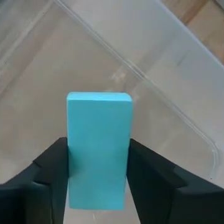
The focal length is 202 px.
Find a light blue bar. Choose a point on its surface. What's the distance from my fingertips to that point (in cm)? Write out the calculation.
Where the fingertips would meet: pixel (102, 149), depth ≈ 11.0 cm
Light blue bar: pixel (98, 149), depth ≈ 9.6 cm
Forward = object depth - fingertip depth = 9.6 - 11.0 = -1.4 cm
Right of the fingertips ≈ -0.4 cm
Down from the fingertips ≈ -0.2 cm
Straight-line distance = sqrt(forward^2 + right^2 + down^2) = sqrt((-1.4)^2 + (-0.4)^2 + (-0.2)^2) = 1.5 cm
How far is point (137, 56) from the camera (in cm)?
12.3
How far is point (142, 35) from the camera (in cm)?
12.2
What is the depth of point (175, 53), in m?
0.125
